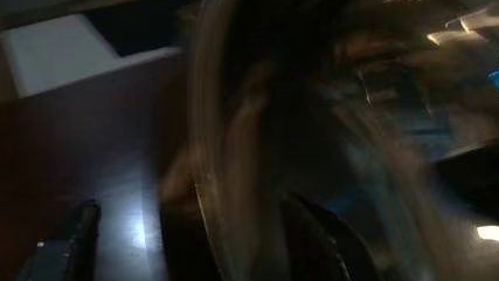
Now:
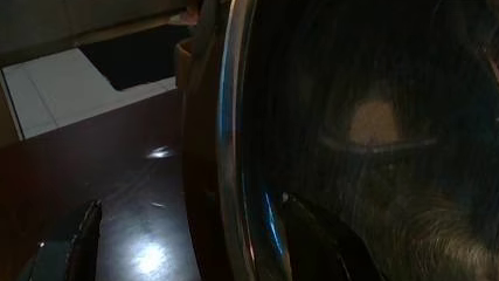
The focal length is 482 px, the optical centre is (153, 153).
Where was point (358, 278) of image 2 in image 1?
on the gripper
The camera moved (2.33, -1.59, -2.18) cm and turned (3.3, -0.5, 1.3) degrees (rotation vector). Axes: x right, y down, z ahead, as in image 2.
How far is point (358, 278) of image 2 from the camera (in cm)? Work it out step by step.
In image 1: it moves with the camera, so can't triangulate
Depth by eye: about 7.7 cm
